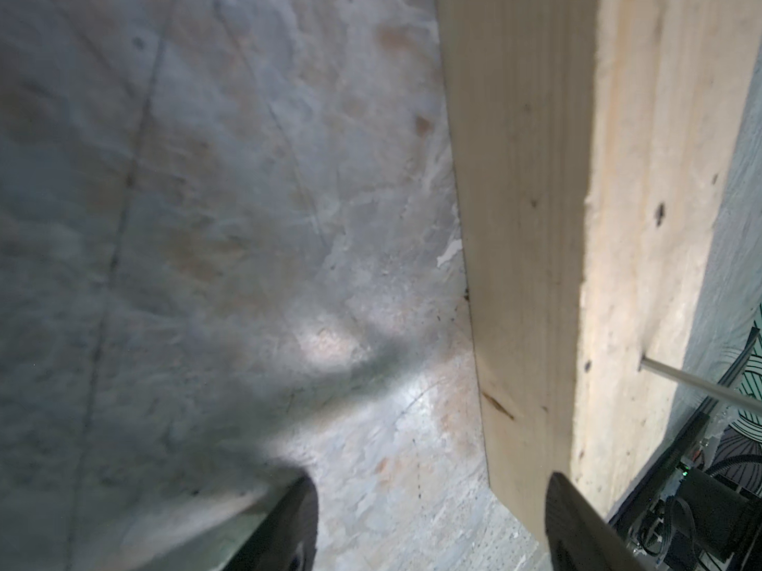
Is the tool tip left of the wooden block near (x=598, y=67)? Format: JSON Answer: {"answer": true}
